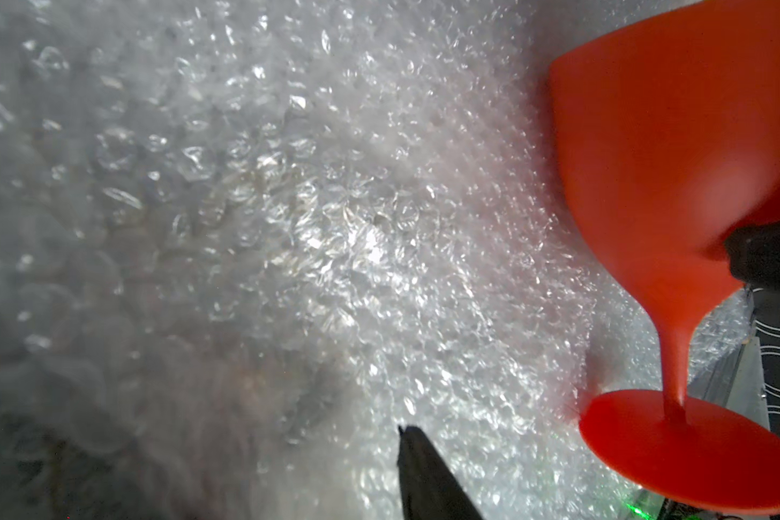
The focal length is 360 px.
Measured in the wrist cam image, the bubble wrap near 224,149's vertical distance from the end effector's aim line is 69 mm up.
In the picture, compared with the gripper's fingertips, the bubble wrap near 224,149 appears higher.
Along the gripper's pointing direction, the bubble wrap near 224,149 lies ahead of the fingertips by 29 mm.
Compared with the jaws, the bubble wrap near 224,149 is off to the left.
